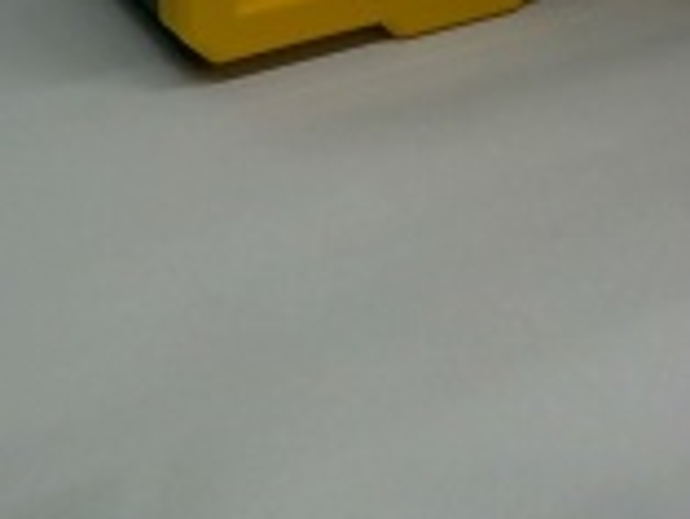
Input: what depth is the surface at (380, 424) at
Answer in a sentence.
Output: The distance between the lens and the surface at (380, 424) is 0.196m.
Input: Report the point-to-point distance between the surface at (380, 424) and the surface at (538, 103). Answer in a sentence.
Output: Between the surface at (380, 424) and the surface at (538, 103), the distance is 0.135m.
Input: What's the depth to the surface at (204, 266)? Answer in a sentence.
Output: The surface at (204, 266) has a depth from the camera of 0.227m.
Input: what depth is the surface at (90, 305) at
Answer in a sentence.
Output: Seen from the camera, the surface at (90, 305) lies at a depth of 0.214m.
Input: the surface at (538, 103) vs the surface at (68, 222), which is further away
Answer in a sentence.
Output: Between the surface at (538, 103) and the surface at (68, 222), the greater distance from the camera belongs to the surface at (538, 103).
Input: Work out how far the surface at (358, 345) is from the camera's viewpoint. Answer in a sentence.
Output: The image puts the surface at (358, 345) at a depth of 0.212m.
